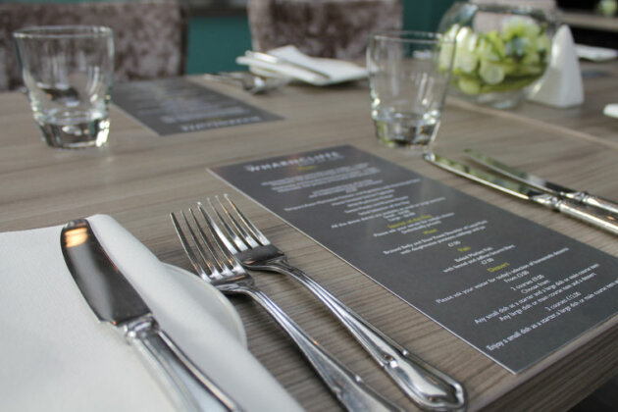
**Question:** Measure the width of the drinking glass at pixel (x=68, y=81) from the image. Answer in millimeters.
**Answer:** 70 millimeters

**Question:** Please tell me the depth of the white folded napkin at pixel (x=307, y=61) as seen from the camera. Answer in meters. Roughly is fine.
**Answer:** 0.90 meters

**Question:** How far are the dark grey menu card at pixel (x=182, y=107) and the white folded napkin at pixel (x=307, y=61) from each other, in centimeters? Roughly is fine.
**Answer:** 20 centimeters

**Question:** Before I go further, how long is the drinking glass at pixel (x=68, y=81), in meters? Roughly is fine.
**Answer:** 0.10 meters

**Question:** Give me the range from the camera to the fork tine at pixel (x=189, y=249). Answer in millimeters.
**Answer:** 481 millimeters

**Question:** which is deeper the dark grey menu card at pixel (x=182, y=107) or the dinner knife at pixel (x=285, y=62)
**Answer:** The dinner knife

